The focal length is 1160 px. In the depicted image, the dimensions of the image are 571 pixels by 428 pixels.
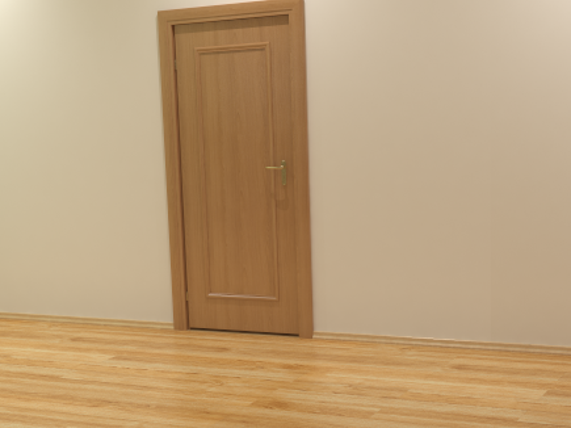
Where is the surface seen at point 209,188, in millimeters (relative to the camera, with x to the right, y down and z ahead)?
(-502, -167, 7685)

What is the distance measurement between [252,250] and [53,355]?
146cm

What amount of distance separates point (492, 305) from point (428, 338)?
0.45 m

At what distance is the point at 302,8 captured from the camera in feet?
23.8

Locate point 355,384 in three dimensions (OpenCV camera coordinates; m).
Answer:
(0.37, 0.91, 6.25)

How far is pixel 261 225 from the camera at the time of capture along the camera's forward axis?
297 inches

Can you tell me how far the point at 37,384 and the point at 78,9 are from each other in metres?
2.79

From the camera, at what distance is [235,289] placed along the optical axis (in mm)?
7684

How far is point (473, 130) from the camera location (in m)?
6.90

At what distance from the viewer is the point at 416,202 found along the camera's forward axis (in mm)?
7087

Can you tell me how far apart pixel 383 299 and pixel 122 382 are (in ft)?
5.78

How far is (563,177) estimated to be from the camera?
671cm

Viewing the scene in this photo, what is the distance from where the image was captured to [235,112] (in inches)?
297

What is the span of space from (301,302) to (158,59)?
186 cm

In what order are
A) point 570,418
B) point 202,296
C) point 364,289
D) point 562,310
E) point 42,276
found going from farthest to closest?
1. point 42,276
2. point 202,296
3. point 364,289
4. point 562,310
5. point 570,418

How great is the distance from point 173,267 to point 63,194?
3.34 feet

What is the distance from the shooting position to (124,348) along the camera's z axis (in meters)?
7.34

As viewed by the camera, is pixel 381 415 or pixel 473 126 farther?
pixel 473 126

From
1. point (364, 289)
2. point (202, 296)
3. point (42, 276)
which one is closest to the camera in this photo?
point (364, 289)

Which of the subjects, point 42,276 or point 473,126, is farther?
point 42,276

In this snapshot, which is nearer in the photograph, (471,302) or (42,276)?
(471,302)

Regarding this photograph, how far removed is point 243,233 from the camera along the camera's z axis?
300 inches

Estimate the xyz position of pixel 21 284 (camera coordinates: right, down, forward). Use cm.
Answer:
(-194, 51, 844)
